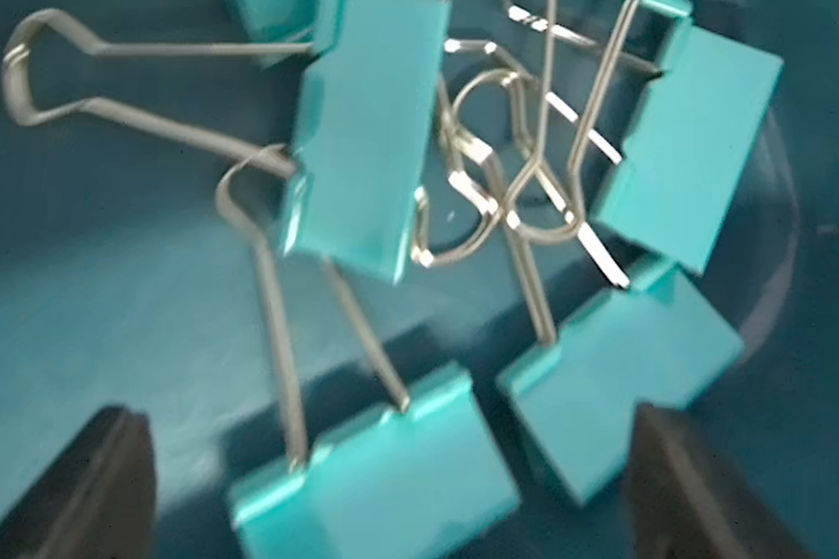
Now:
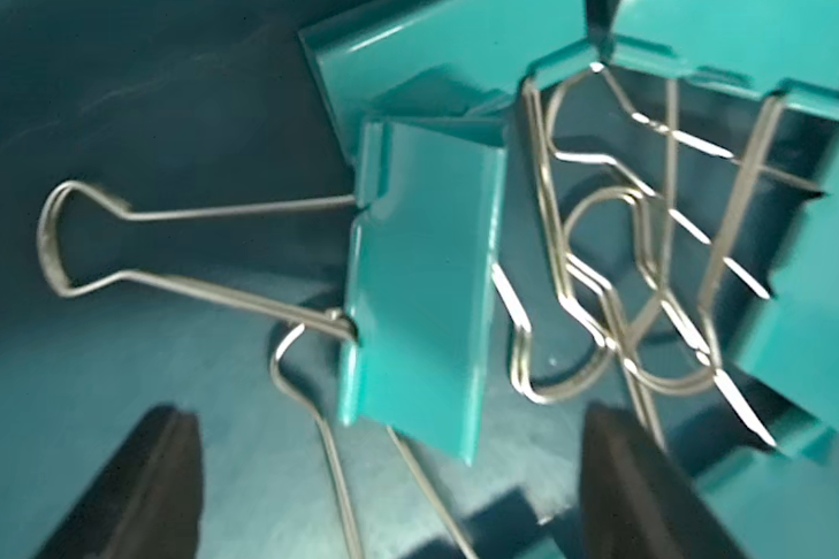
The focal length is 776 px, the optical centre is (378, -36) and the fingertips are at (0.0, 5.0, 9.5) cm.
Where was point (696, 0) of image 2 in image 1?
out of view
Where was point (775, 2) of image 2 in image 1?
out of view
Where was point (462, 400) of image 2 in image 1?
[395, 230]
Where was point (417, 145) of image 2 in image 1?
[369, 0]
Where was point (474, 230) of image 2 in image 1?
[420, 72]
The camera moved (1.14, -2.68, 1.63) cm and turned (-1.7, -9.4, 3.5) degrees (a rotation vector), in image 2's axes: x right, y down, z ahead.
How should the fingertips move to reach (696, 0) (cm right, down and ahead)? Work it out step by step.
Match in image 1: out of view, so can't triangulate
Depth ≈ 14.4 cm
Right of the camera = (x − centre x) × depth ÷ focal length = (696 − 378) × 14.4 ÷ 776 = 5.9 cm
Down from the camera = (y − centre y) × depth ÷ focal length = (0 − (-36)) × 14.4 ÷ 776 = 0.7 cm
From the fingertips = (right, down, depth) − fingertips = (5.9, 0.7, 14.4) − (0.0, 5.0, 9.5) = (5.9, -4.3, 4.9) cm
Between the fingers? no
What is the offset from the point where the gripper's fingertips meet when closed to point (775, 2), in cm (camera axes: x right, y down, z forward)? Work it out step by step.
Match in image 1: out of view, so can't triangulate
Depth ≈ 14.5 cm
Right of the camera = (x − centre x) × depth ÷ focal length = (775 − 378) × 14.5 ÷ 776 = 7.4 cm
Down from the camera = (y − centre y) × depth ÷ focal length = (2 − (-36)) × 14.5 ÷ 776 = 0.7 cm
From the fingertips = (right, down, depth) − fingertips = (7.4, 0.7, 14.5) − (0.0, 5.0, 9.5) = (7.4, -4.3, 5.0) cm
Between the fingers? no
